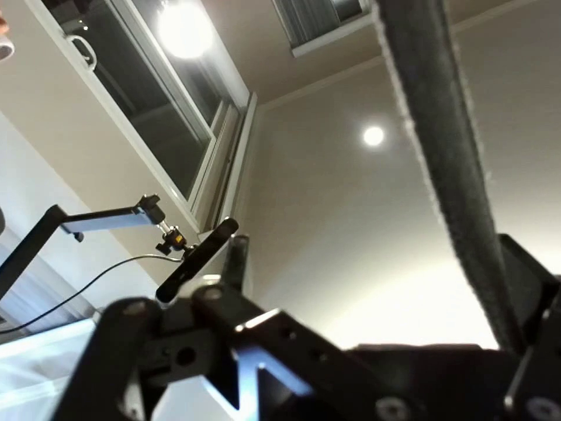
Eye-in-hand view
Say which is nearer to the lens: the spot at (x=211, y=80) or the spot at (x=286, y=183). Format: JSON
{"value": "spot at (x=286, y=183)"}

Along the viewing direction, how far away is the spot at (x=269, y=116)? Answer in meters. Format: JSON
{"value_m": 4.05}

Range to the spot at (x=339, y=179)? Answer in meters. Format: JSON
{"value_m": 2.82}

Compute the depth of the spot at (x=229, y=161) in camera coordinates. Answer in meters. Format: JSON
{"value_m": 3.29}

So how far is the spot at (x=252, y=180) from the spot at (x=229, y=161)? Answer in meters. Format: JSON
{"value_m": 0.24}

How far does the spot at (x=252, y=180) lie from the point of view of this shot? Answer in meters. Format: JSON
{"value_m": 3.26}

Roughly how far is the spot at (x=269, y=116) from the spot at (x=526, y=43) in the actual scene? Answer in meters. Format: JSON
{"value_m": 2.16}

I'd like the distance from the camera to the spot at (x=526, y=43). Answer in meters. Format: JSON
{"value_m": 3.15}

